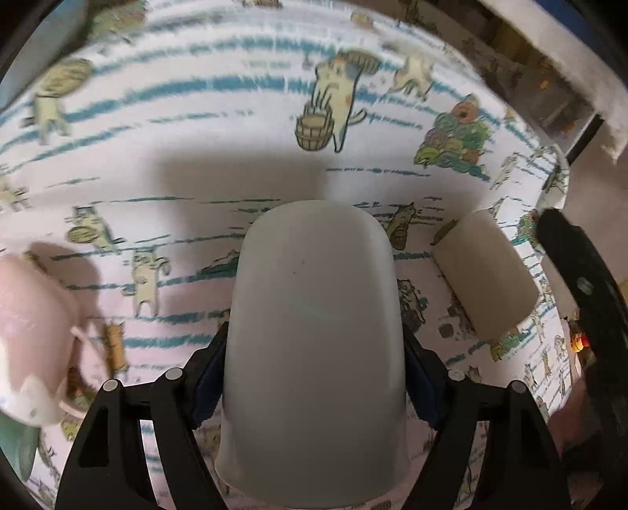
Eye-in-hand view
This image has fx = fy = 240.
What's the camera depth reading for the spot at <142, 365>, in centimeters? Roughly is fine. Write numbers in words.
Twelve centimetres
Guess how far the spot at <126, 183> is from the lens. [centimeters] Roughly is fine. Write numbers in words.
Nine centimetres
How far away from the viewer does the spot at <228, 125> sit, in centimeters? Roughly is fine. Write numbers in words.
Nine centimetres
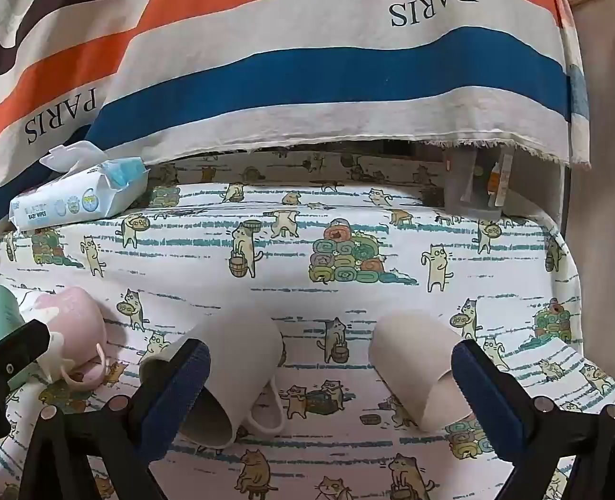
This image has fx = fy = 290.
What's the camera depth reading for the spot at <319, 306>, in centimeters? Roughly is fine. Write numbers in words.
Twenty-nine centimetres
Guess how far the spot at <447, 297> is from the lens. [centimeters] Roughly is fine. Write numbers in words.
Twenty-nine centimetres
How far away from the viewer does the spot at <318, 38> sit, in centimeters? Roughly is fine. Write numbers in words.
Twenty-five centimetres
